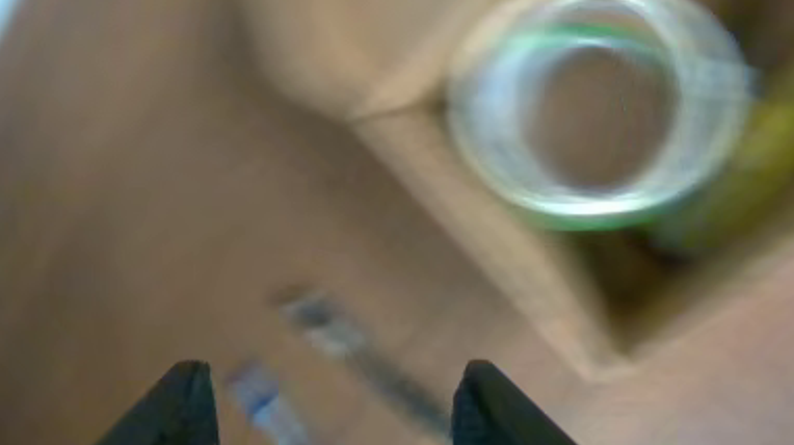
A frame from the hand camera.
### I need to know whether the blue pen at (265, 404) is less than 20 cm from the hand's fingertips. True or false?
False.

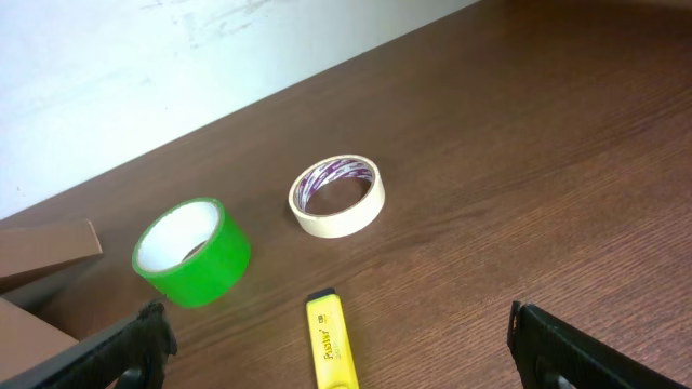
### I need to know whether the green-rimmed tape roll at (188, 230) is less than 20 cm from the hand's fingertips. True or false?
False.

